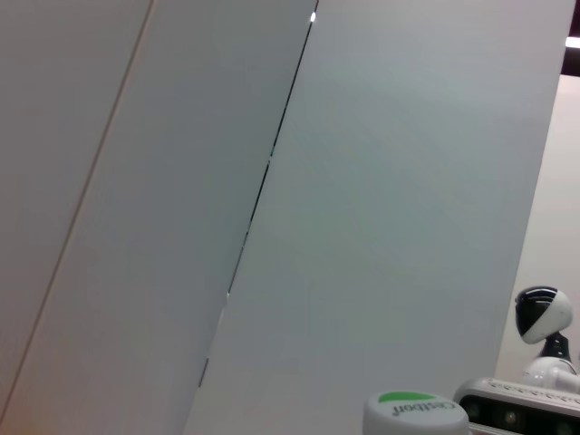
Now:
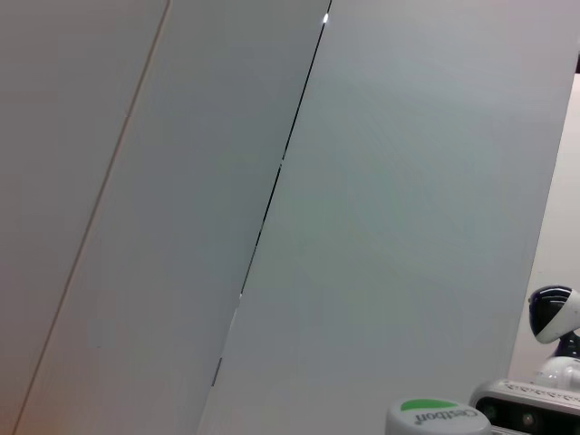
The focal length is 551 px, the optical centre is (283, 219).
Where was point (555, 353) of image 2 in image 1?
[541, 354]
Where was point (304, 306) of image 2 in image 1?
[291, 306]
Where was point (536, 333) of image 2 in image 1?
[523, 334]
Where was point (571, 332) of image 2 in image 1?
[557, 332]
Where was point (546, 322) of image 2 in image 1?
[532, 322]
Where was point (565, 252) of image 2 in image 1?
[550, 253]
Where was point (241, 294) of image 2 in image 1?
[228, 293]
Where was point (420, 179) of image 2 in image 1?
[407, 179]
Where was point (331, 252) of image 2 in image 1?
[318, 252]
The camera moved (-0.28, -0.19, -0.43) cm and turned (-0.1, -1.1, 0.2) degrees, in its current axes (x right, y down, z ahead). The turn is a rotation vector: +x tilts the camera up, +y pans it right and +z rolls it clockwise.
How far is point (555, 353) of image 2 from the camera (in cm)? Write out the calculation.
Match in image 1: (541, 354)
Lens distortion: small
With the camera's turn undone = (541, 354) rotated by (0.1, 1.1, -0.2) degrees = (554, 353)
Shift in x = 554 − 555 = -1 px, too small to triangulate
Depth by eye ≈ 200.5 cm
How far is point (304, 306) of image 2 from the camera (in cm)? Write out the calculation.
Match in image 1: (291, 306)
Lens distortion: small
With the camera's turn undone = (291, 306) rotated by (0.1, 1.1, -0.2) degrees = (302, 305)
Shift in x = 302 − 304 = -2 px, too small to triangulate
Depth by eye ≈ 83.2 cm
